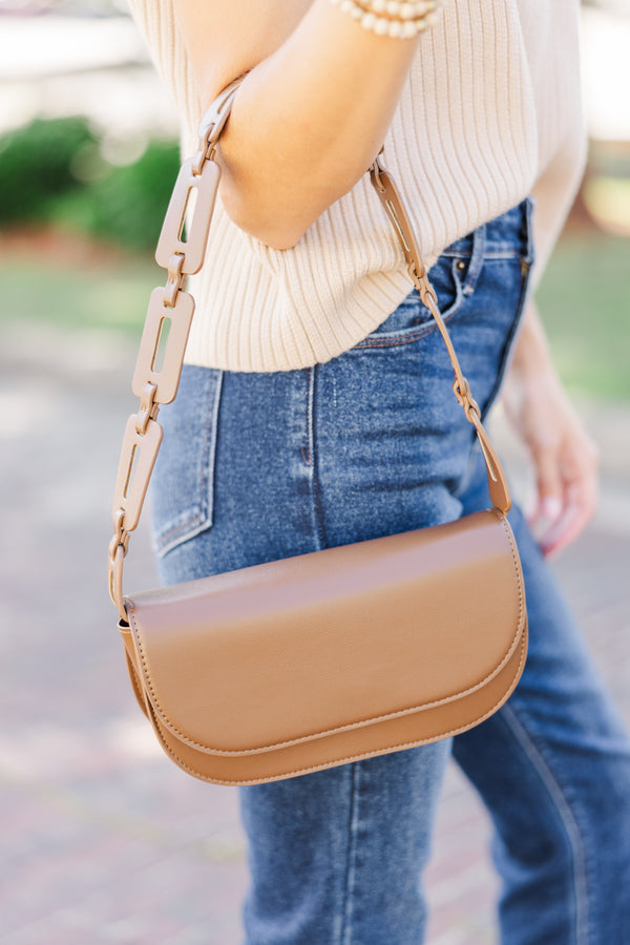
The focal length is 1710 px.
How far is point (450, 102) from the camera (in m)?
1.099
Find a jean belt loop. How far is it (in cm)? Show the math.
Pixel: (476, 259)
Edge pixels: (468, 294), (483, 224)
Apparent size = √((483 - 468)² + (294 - 224)²) = 72 px
True size ≈ 4.7 cm
Distance = focal length · true size / apparent size = 1710 · 4.7 / 72 = 111.6 cm
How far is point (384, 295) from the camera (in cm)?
107.2
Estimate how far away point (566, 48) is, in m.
1.212
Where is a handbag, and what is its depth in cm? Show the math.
Pixel: (309, 609)
Edge pixels: (209, 110), (366, 756)
Apparent size = √((366 - 209)² + (756 - 110)²) = 665 px
True size ≈ 41.7 cm
Distance = focal length · true size / apparent size = 1710 · 41.7 / 665 = 107.2 cm
